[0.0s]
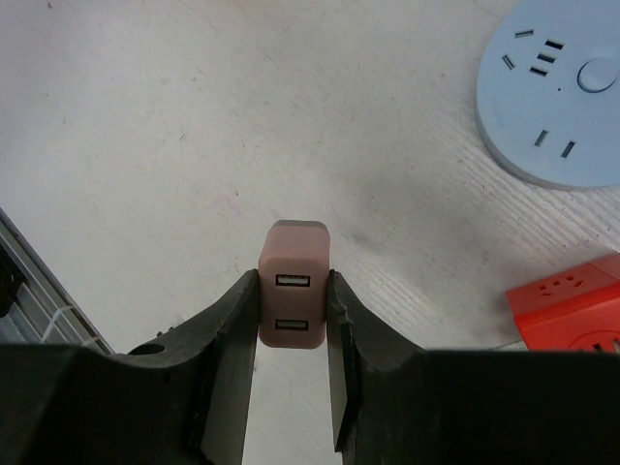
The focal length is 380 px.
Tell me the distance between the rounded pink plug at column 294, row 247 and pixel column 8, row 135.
40.8 centimeters
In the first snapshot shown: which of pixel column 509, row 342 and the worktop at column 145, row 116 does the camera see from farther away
The worktop at column 145, row 116
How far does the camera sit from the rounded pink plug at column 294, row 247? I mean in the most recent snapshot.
14.0 centimeters
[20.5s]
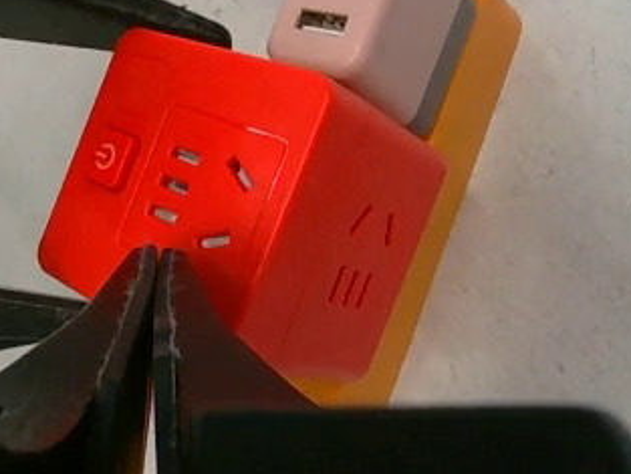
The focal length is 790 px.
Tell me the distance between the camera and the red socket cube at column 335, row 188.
15.3 centimeters
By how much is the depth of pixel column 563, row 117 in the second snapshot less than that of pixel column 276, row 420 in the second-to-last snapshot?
6.4 centimeters
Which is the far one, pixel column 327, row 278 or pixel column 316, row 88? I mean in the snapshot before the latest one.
Pixel column 316, row 88
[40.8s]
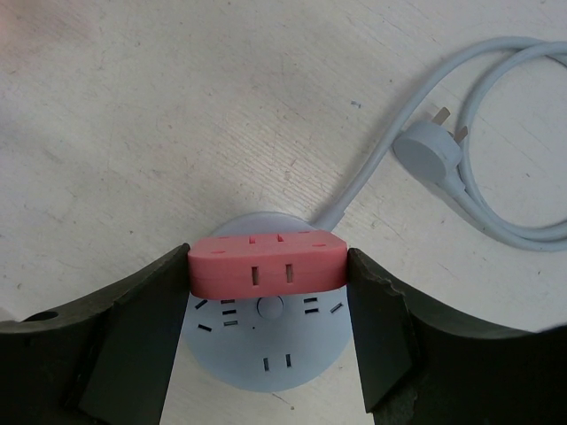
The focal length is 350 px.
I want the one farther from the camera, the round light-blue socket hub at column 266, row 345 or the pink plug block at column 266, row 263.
The round light-blue socket hub
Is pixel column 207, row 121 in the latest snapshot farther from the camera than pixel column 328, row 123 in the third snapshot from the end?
No
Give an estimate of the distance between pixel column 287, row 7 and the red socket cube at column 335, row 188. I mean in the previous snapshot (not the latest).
5.0 centimeters
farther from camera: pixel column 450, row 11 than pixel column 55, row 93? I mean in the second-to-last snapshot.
No
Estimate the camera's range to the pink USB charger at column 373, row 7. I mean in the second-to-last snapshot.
16.9 centimeters
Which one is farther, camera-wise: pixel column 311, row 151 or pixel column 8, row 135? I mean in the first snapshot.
Pixel column 8, row 135
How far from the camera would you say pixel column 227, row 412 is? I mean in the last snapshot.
22.3 centimeters
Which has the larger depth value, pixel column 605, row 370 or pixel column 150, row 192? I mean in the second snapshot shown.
Pixel column 605, row 370
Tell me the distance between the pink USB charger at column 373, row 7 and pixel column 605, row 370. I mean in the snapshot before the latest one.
10.8 centimeters
